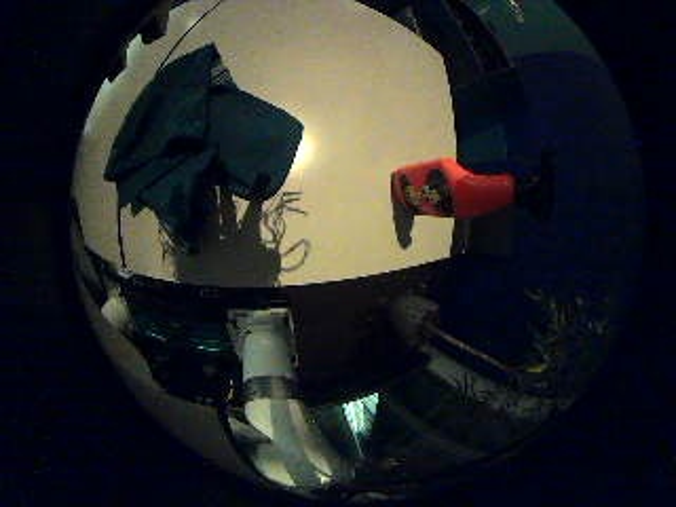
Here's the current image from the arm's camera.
Tell me the distance from the viewpoint to the spot at pixel (x=467, y=294). (in inches) -> 51.4
What is the direct line distance between the spray bottle at pixel (x=453, y=186) and the spot at pixel (x=482, y=271), in inches? If something is missing from the image, reply "unknown". -> 60.5
Of the spot at pixel (x=269, y=125) and the white table at pixel (x=360, y=106), which has the smaller depth? If something is missing from the image, reply "unknown". -> spot at pixel (x=269, y=125)
